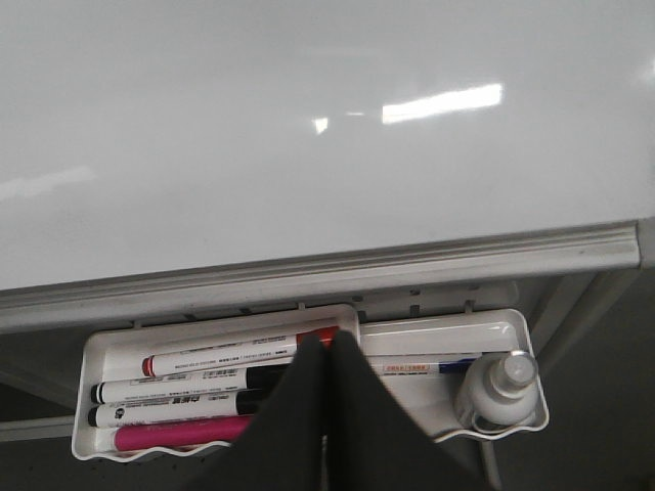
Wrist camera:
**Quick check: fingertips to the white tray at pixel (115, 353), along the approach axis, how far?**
around 22.2 cm

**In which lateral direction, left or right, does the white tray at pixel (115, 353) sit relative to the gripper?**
left

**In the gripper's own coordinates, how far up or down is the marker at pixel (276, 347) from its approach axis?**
down: 13.0 cm

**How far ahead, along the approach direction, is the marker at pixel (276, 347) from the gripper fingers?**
around 20.9 cm

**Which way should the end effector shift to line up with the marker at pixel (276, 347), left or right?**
left

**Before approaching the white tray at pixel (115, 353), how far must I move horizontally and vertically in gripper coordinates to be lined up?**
left: 15.7 cm and down: 14.2 cm

